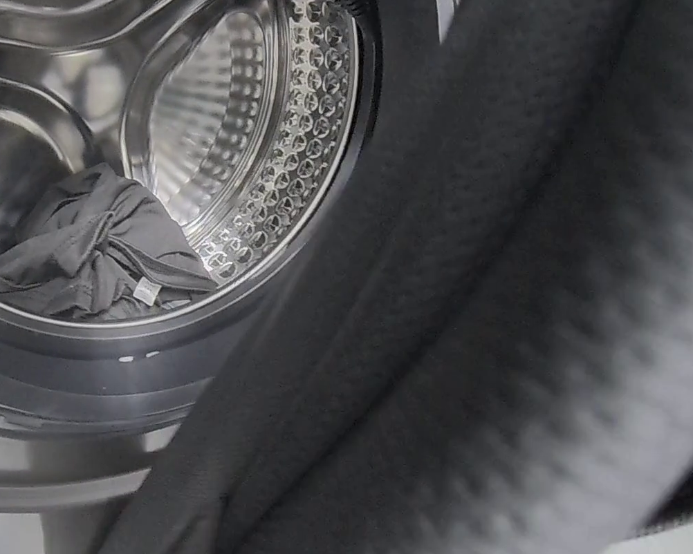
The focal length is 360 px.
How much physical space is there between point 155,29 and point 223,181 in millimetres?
213

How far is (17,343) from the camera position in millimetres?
139

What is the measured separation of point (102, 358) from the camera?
18.8 cm

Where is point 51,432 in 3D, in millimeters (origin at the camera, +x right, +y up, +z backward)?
(-140, -76, -125)

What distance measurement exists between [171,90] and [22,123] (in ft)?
0.543

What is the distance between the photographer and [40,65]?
229mm

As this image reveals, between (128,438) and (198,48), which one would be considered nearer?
(128,438)

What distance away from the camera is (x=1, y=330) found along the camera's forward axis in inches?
5.20

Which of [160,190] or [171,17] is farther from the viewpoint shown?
[160,190]

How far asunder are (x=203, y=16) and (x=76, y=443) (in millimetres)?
434

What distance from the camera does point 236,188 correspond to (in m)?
0.472

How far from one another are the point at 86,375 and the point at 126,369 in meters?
0.032

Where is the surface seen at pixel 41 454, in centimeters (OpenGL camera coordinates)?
(-15.3, -9.2, -12.6)

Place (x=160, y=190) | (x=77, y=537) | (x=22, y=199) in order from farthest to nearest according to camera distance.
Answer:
(x=160, y=190), (x=22, y=199), (x=77, y=537)

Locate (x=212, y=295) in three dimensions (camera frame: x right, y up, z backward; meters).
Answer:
(-0.104, -0.014, -0.268)

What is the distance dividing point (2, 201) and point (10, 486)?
0.999 feet

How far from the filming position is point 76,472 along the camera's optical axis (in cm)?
15.0

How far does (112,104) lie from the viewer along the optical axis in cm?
29.6

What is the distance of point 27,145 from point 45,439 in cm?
30.5

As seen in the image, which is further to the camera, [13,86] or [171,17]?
[171,17]

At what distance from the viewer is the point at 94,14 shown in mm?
244

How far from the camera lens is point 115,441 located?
16.4 cm

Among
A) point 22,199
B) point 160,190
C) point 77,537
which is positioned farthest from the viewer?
point 160,190
